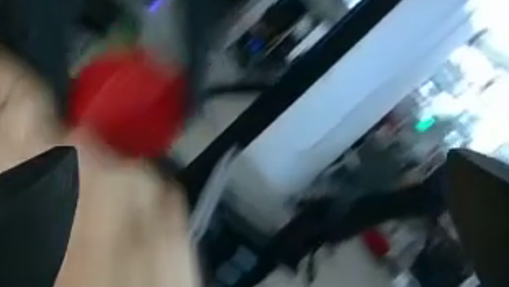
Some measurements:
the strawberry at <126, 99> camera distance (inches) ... 4.9
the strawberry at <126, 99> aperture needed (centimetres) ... 2.8
